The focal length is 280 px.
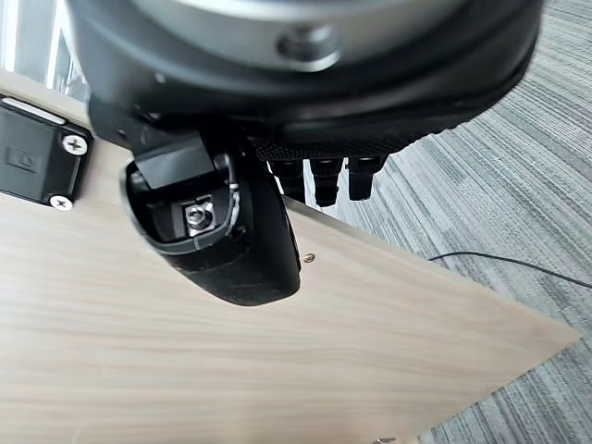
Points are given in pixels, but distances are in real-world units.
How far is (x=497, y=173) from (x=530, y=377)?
482 mm

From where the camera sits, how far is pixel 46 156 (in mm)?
90

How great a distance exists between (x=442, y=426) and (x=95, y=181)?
0.783 metres

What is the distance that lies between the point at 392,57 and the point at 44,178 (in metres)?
0.111

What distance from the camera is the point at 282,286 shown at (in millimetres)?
82

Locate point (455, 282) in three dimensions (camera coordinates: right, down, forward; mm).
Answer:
(120, 38, 211)

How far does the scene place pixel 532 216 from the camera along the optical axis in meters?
0.630

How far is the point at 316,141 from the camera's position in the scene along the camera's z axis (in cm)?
6.5

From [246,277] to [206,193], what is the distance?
0.024 metres

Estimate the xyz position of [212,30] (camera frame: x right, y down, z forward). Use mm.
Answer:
(-12, -29, 40)

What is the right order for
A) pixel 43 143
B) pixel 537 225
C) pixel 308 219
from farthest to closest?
pixel 537 225 > pixel 308 219 > pixel 43 143

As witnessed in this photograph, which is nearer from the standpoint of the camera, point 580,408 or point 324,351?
point 324,351

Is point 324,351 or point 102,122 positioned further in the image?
point 324,351

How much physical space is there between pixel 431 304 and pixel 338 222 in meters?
0.129

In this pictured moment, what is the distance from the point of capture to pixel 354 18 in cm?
3.9

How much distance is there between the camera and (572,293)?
521 mm

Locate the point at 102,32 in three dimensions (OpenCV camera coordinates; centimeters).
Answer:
(-3.0, -3.1, 4.3)

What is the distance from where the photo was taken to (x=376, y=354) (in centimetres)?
27.2

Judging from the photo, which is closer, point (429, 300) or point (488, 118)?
point (429, 300)

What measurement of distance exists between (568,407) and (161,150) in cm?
73.0

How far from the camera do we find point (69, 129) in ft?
0.286

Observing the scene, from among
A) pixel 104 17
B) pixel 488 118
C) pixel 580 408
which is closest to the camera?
pixel 104 17

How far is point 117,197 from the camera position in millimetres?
106
